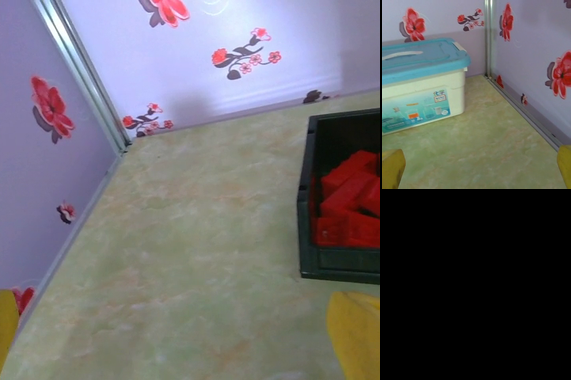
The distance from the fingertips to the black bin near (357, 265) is 21.4 cm.
